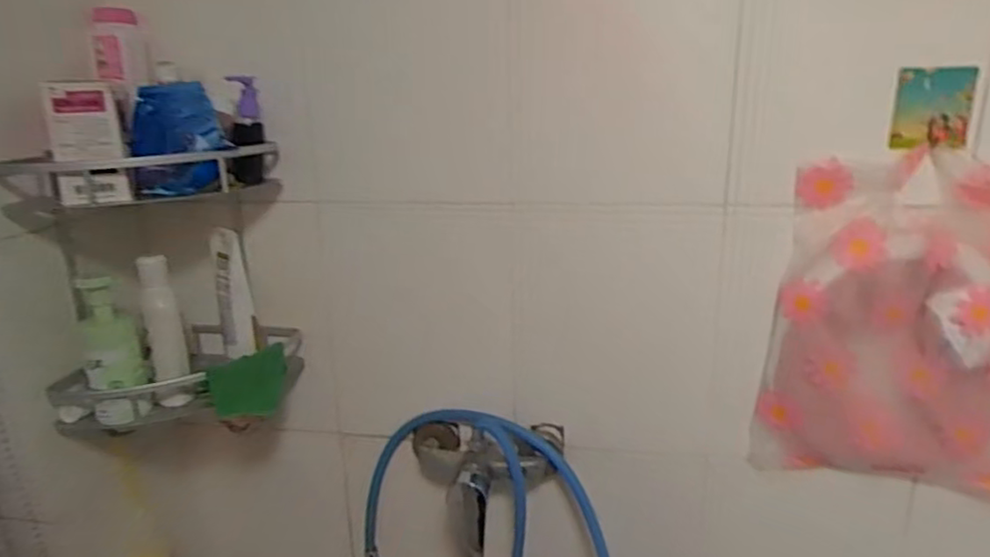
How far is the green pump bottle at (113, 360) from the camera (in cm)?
74.7
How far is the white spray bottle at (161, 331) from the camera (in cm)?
78.3
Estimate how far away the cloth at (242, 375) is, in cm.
81.8
